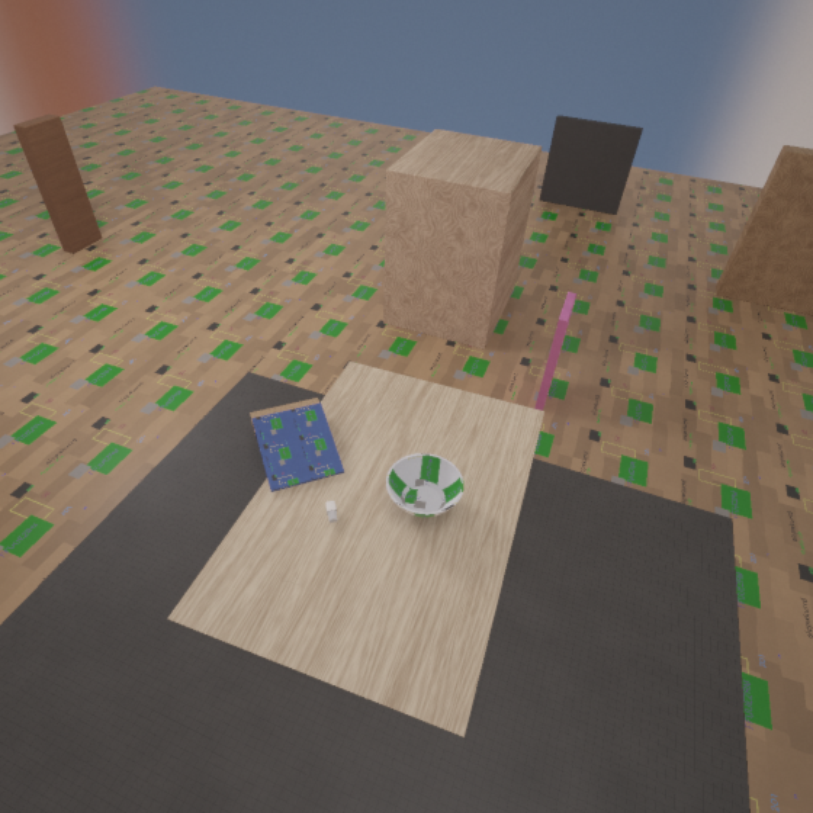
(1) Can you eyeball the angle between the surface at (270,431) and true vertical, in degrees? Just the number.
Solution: 76
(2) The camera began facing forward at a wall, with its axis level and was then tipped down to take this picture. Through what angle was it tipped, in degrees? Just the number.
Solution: 43
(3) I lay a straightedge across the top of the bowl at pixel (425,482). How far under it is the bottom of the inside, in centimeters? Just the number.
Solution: 4.2
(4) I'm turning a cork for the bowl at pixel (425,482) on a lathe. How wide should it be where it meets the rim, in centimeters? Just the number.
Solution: 10.7
